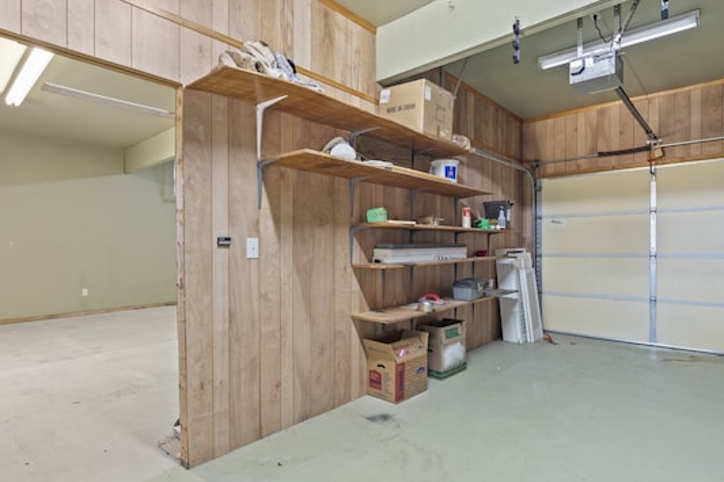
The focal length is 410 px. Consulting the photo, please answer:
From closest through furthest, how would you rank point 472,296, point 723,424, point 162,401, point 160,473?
point 160,473 < point 723,424 < point 162,401 < point 472,296

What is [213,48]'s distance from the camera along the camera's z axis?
7.57ft

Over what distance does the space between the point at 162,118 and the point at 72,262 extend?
10.0 ft

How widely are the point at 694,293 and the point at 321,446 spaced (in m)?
4.47

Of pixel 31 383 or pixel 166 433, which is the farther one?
pixel 31 383

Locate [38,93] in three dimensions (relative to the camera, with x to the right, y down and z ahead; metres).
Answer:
(-3.66, -1.67, 4.90)

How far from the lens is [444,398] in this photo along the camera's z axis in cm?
307

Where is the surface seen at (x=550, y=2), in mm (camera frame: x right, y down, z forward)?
(1084, -1365, 2382)

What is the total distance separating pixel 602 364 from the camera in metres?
3.92

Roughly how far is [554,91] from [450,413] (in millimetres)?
3713

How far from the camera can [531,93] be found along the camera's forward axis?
4.64 metres

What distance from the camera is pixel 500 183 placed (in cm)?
509

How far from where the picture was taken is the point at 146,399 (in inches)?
126

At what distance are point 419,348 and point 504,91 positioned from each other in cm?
310

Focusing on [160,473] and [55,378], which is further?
[55,378]

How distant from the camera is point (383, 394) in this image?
9.92 feet

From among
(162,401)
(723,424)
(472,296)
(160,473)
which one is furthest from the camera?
(472,296)

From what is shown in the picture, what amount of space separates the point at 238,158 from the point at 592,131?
4602 mm

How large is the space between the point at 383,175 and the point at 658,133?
3757 mm

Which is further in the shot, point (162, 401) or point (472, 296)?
point (472, 296)

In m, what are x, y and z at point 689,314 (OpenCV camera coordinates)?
(3.66, 0.82, 4.46)

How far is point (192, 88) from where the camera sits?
7.19 ft

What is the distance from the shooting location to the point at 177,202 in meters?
2.23
